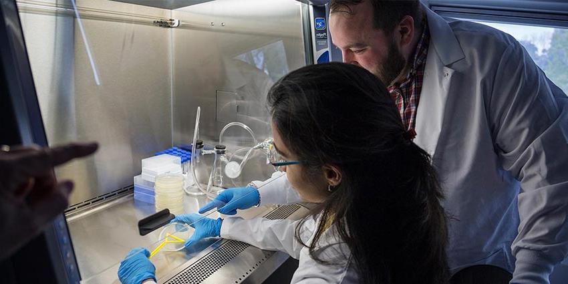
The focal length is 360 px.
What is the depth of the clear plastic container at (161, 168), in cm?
162.0
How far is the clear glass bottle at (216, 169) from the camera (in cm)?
177.3
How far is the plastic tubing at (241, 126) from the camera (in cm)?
183.4
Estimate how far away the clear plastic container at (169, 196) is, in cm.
149.8
